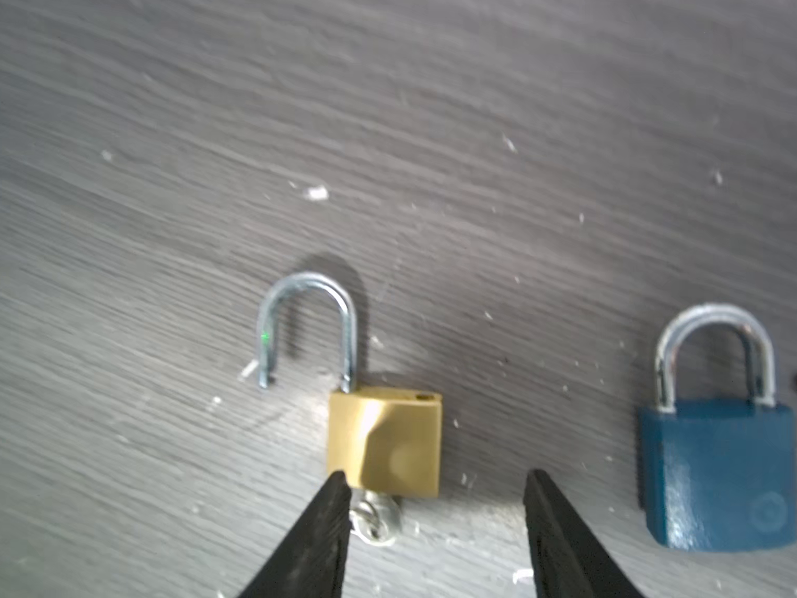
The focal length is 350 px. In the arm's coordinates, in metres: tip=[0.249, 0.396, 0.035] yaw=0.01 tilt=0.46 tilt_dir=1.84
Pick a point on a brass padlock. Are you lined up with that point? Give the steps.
Brass padlock: pixel (383, 446)
Spot straight below the gripper: (439, 471)
Gap right in the image ~ -0.017 m
Gap up in the image ~ 0.006 m
Image right, in the arm's axes = (cos(yaw), sin(yaw)) = (cos(0.01), sin(0.01)) = (1.000, 0.010)
Image up, in the arm's axes = (-sin(yaw), cos(yaw)) = (-0.010, 1.000)
Move = gap right * image right + gap up * image up = -0.017 * (1.000, 0.010) + 0.006 * (-0.010, 1.000) = (-0.017, 0.006) m
Goal = tip + move = (0.249, 0.396) + (-0.017, 0.006) = (0.232, 0.402) m
Length of the move = sqrt((-0.017)**2 + 0.006**2) = 0.018 m
Lined up (within 0.02 m)? 0.018 < 0.02, so yes
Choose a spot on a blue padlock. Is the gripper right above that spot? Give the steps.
Blue padlock: pixel (718, 448)
Spot straight below the gripper: (439, 471)
Gap right in the image ~ 0.075 m
Gap up in the image ~ 0.010 m
Image right, in the arm's axes = (cos(yaw), sin(yaw)) = (cos(0.01), sin(0.01)) = (1.000, 0.010)
Image up, in the arm's axes = (-sin(yaw), cos(yaw)) = (-0.010, 1.000)
Move = gap right * image right + gap up * image up = 0.075 * (1.000, 0.010) + 0.010 * (-0.010, 1.000) = (0.075, 0.011) m
Goal = tip + move = (0.249, 0.396) + (0.075, 0.011) = (0.324, 0.407) m
Length of the move = sqrt(0.075**2 + 0.011**2) = 0.076 m
Lined up (within 0.02 m)? 0.076 >= 0.02, so no
